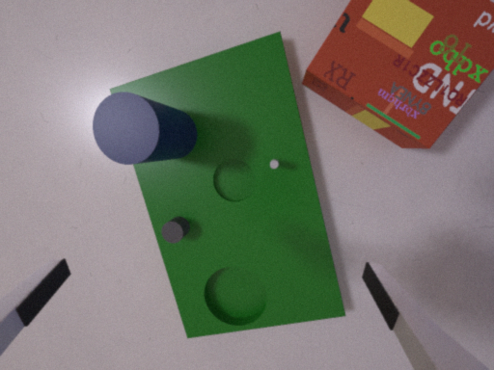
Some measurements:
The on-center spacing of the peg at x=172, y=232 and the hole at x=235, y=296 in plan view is 0.073 meters.
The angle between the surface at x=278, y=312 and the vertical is 90 deg.
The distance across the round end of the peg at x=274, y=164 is 0.006 meters.
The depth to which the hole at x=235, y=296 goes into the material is 0.010 meters.
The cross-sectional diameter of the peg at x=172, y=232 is 0.017 meters.
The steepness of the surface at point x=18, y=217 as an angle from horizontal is 0 deg.
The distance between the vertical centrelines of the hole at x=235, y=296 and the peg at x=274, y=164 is 0.114 meters.
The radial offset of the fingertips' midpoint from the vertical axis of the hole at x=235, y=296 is 0.078 meters.
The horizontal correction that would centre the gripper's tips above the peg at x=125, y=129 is 0.080 meters.
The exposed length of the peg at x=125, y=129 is 0.061 meters.
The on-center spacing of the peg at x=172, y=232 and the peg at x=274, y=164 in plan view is 0.092 meters.
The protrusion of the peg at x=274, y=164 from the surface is 0.019 meters.
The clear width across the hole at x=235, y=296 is 0.052 meters.
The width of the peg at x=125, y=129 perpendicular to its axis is 0.038 meters.
